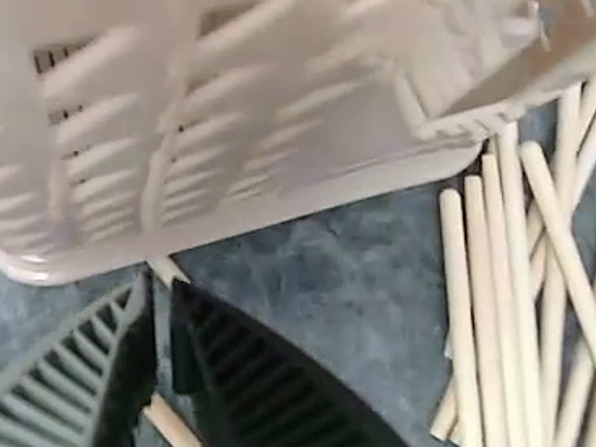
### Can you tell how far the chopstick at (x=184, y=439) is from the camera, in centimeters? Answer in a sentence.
The chopstick at (x=184, y=439) has a depth from the camera of 18.4 cm.

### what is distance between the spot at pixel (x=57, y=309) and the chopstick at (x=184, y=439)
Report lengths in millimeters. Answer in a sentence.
A straight line from the spot at pixel (x=57, y=309) to the chopstick at (x=184, y=439) would be 47 mm long.

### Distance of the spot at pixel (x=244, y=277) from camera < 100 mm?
nope

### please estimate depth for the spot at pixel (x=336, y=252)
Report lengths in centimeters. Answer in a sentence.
The depth of the spot at pixel (x=336, y=252) is 20.7 cm.

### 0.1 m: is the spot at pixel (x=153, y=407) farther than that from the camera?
yep

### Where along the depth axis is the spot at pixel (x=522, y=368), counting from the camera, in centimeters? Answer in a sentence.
The camera is separated from the spot at pixel (x=522, y=368) by 20.5 cm.

